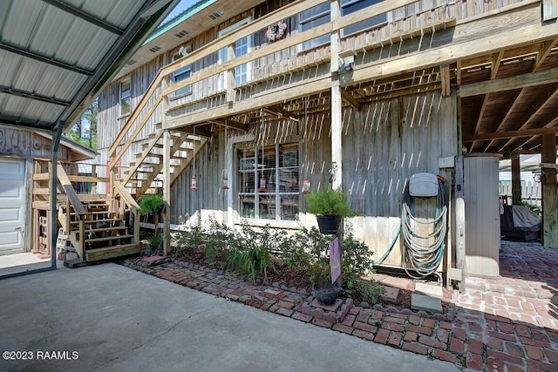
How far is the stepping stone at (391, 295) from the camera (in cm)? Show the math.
Opposite edges: (381, 295), (397, 299)
True span ≈ 21.0 cm
Apparent span = √((397 - 381)² + (299 - 295)²) = 16 px
Focal length ≈ 270 px
Depth = focal length · true span / apparent span = 270 · 21.0 / 16 = 354.4 cm
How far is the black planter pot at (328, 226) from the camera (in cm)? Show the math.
Opposite edges: (316, 221), (341, 221)
True span ≈ 28.1 cm
Apparent span = 341 - 316 = 25 px
Depth = focal length · true span / apparent span = 270 · 28.1 / 25 = 303.5 cm
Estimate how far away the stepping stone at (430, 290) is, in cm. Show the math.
Opposite edges: (414, 286), (443, 292)
True span ≈ 39.2 cm
Apparent span = √((443 - 414)² + (292 - 286)²) = 30 px
Depth = focal length · true span / apparent span = 270 · 39.2 / 30 = 352.8 cm
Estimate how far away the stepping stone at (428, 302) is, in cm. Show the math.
Opposite edges: (410, 300), (442, 306)
True span ≈ 38.2 cm
Apparent span = √((442 - 410)² + (306 - 300)²) = 33 px
Depth = focal length · true span / apparent span = 270 · 38.2 / 33 = 312.5 cm
